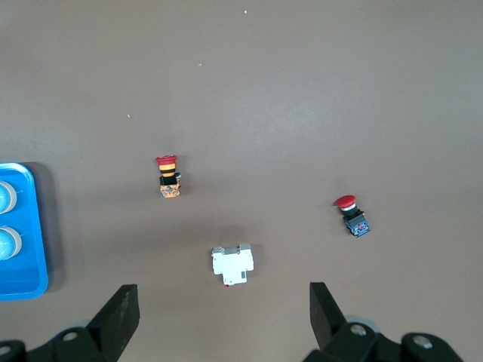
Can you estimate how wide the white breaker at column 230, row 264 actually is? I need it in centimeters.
about 7.8 centimeters

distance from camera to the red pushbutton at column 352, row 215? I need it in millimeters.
about 567 millimeters

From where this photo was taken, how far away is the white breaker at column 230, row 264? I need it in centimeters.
about 56.2 centimeters

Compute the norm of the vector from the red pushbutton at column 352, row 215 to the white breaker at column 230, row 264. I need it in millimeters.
about 254 millimeters

